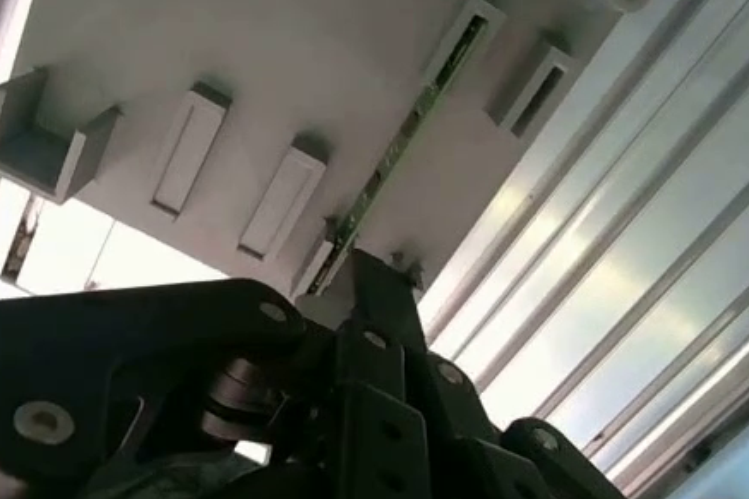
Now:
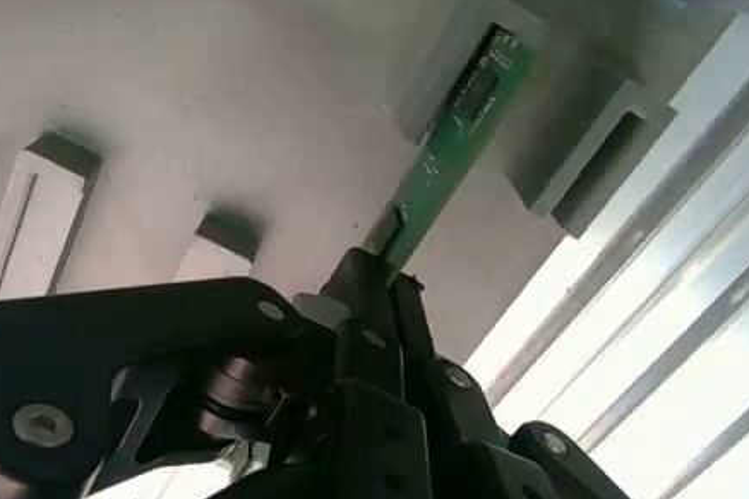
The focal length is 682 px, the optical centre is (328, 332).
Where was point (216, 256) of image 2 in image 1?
[302, 162]
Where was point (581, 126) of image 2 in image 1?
[528, 76]
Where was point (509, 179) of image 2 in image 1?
[485, 111]
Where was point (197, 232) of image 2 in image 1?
[291, 144]
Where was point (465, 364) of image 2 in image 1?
[460, 246]
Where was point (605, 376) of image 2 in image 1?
[555, 256]
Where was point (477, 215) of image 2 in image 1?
[467, 138]
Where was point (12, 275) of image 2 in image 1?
[169, 175]
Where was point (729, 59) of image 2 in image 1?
[622, 39]
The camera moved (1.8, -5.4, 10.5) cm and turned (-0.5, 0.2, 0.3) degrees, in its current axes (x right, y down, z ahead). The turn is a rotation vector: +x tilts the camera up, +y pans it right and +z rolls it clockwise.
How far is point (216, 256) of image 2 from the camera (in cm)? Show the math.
In image 1: (302, 162)
Lens distortion: small
Without the rotation = (302, 162) rotated by (0.5, -0.2, -0.3) degrees = (299, 156)
Shift in y = 156 - 256 = -100 px
Pixels from centre = 156 - 332 = -176 px
Depth = (focal length * move down - pixels from centre * move ahead) / shift = (682 * (-5.4) - (-176) * 10.5) / (-100) = (-3682.8 - (-1848)) / (-100) = -1834.8 / (-100) = 18.3 cm
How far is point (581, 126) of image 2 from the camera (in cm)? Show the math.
In image 1: (528, 76)
Lens distortion: small
Without the rotation = (528, 76) rotated by (0.5, -0.2, -0.3) degrees = (525, 68)
Shift in y = 68 - 126 = -58 px
Pixels from centre = 68 - 332 = -264 px
Depth = (focal length * move down - pixels from centre * move ahead) / shift = (682 * (-5.4) - (-264) * 10.5) / (-58) = (-3682.8 - (-2772)) / (-58) = -910.8 / (-58) = 15.7 cm
